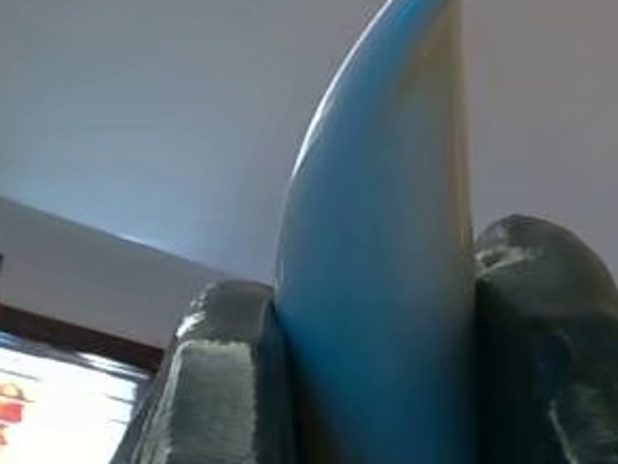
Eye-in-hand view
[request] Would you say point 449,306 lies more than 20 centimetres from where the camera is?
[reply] no
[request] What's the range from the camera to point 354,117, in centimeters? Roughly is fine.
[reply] roughly 8 centimetres
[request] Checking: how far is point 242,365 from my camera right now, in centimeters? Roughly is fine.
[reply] roughly 7 centimetres
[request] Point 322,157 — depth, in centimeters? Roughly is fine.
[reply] roughly 8 centimetres
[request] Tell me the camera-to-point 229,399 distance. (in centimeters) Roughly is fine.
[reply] roughly 7 centimetres
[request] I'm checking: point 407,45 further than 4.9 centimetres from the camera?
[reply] yes
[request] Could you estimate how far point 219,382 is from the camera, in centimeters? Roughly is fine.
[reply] roughly 7 centimetres
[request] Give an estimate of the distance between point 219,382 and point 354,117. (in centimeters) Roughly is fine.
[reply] roughly 3 centimetres
